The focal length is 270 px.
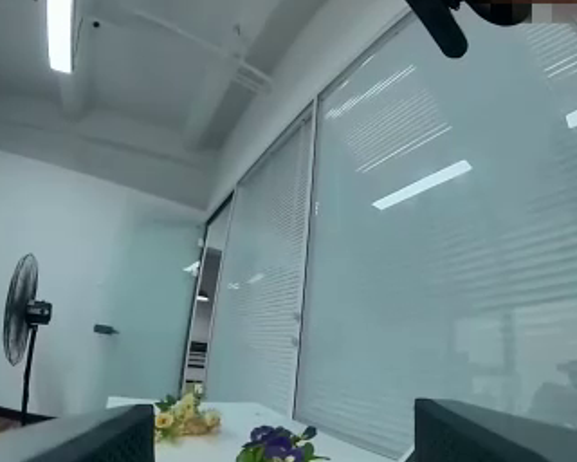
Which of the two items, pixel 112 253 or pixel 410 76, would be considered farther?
pixel 112 253

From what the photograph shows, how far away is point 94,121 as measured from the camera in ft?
8.964

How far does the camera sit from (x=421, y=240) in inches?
26.40

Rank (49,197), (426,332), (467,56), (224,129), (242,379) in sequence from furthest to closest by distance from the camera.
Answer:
1. (224,129)
2. (49,197)
3. (242,379)
4. (467,56)
5. (426,332)

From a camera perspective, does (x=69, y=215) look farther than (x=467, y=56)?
Yes

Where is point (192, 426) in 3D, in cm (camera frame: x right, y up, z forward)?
(-24.9, -48.6, 55.6)

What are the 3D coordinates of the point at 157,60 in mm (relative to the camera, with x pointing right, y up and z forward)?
(-1247, 1680, 2335)

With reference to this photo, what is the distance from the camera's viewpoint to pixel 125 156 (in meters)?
2.821

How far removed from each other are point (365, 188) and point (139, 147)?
2958mm

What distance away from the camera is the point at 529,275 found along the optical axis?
1.382 feet

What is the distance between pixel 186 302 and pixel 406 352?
8.173ft

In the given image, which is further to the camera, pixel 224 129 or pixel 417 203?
pixel 224 129

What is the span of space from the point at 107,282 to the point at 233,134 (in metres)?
2.084

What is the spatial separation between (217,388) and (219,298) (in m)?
0.625

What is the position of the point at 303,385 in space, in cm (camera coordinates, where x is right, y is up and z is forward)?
(5.2, -53.1, 84.1)

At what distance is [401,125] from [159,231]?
8.444 ft

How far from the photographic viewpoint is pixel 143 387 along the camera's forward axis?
6.954 ft

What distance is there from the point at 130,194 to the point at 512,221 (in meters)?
3.122

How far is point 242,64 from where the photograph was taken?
198.6 centimetres

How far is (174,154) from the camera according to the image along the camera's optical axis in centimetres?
315.9

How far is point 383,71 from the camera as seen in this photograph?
1.054m

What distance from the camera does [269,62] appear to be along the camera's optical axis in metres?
2.485

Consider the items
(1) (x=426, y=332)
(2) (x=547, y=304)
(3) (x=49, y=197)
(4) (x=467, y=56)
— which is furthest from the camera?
(3) (x=49, y=197)
